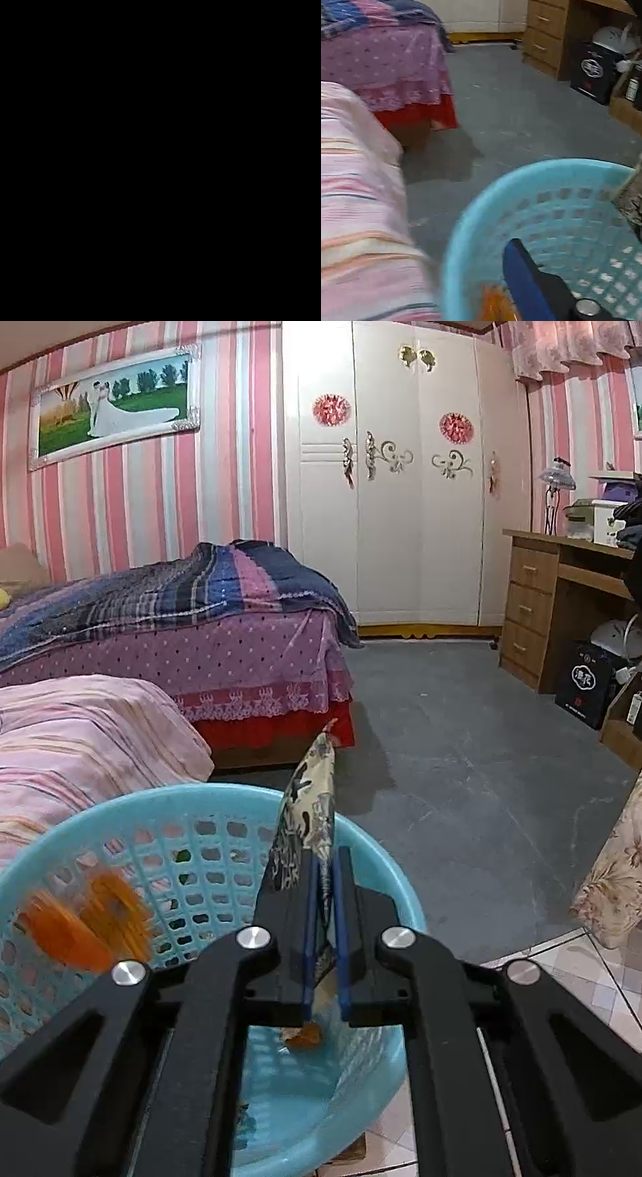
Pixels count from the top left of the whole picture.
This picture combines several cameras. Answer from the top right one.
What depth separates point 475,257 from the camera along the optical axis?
0.190 meters

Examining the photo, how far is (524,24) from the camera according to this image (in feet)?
8.634

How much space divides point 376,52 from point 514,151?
0.649m

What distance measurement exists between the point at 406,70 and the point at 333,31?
0.795 ft

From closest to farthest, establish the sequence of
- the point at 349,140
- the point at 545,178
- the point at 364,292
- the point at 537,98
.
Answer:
the point at 364,292
the point at 545,178
the point at 349,140
the point at 537,98

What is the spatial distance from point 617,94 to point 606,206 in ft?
4.954

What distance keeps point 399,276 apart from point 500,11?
8.722ft

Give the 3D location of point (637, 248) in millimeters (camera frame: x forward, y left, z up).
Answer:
(288, -167, -87)

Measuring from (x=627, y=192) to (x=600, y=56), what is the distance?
1658 millimetres

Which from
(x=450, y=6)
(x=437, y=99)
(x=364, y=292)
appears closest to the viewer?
(x=364, y=292)

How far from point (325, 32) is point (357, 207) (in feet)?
2.298

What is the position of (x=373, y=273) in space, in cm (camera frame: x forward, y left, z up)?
(16.8, 6.2, -6.7)

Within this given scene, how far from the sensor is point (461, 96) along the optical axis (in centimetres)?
158.9

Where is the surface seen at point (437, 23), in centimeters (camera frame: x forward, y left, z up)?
(88.2, 11.8, 41.8)

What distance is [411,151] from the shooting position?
1128 mm

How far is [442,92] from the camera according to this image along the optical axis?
36.85 inches

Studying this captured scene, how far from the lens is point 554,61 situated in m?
1.913

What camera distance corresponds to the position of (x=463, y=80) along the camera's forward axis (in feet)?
5.784

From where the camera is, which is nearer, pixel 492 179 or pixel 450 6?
pixel 492 179

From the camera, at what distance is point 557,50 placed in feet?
6.090

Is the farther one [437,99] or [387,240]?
[437,99]

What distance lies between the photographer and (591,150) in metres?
1.298

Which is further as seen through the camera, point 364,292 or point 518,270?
point 364,292
